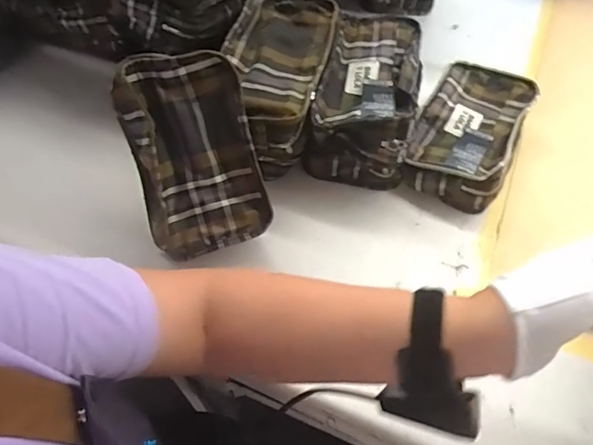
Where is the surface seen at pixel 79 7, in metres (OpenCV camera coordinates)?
(-0.271, -0.268, 0.593)

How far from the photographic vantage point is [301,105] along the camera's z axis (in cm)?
49.6

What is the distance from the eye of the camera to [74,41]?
2.244 ft

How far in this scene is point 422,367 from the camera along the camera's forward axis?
1.029 ft

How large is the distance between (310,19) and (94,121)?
0.319 metres

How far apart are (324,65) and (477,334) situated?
1.125ft

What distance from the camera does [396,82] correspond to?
1.829 feet

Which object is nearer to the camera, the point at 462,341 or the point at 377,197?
the point at 462,341

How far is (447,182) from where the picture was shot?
0.545 m

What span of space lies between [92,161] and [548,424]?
584 mm

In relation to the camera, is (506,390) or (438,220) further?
(438,220)

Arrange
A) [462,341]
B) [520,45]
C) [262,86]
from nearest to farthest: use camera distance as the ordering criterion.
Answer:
[462,341] < [262,86] < [520,45]

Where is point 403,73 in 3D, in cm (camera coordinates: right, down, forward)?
(12.6, -17.5, 55.8)

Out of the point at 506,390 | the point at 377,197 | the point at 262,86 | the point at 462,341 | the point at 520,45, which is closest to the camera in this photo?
the point at 462,341

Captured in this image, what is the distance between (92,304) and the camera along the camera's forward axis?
11.12 inches

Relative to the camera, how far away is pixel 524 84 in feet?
2.006

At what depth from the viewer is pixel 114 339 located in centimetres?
28.9

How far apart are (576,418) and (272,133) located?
1.301 feet

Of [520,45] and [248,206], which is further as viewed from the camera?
[520,45]

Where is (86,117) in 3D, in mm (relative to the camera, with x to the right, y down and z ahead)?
(-285, -142, 644)

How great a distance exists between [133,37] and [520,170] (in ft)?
1.706

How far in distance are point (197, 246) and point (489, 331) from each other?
292 mm

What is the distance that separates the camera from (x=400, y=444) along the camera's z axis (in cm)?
42.3
